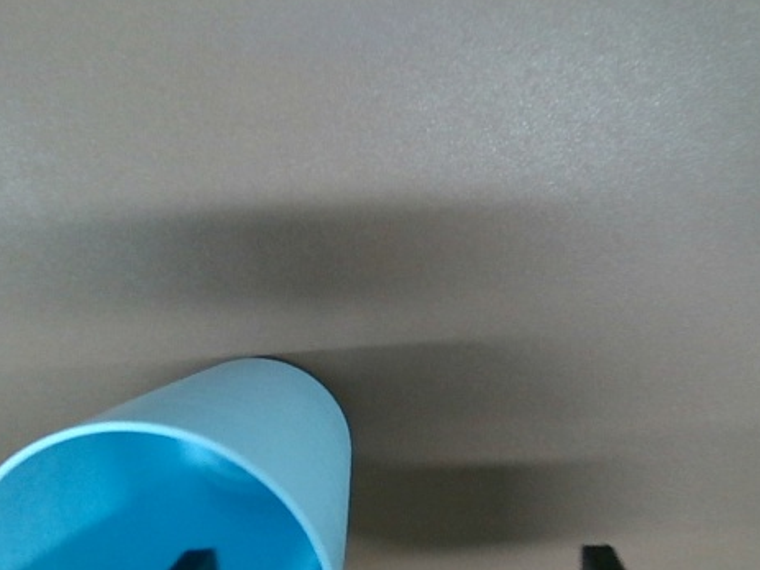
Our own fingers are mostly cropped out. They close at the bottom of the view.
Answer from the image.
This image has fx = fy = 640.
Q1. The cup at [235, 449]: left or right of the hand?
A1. left

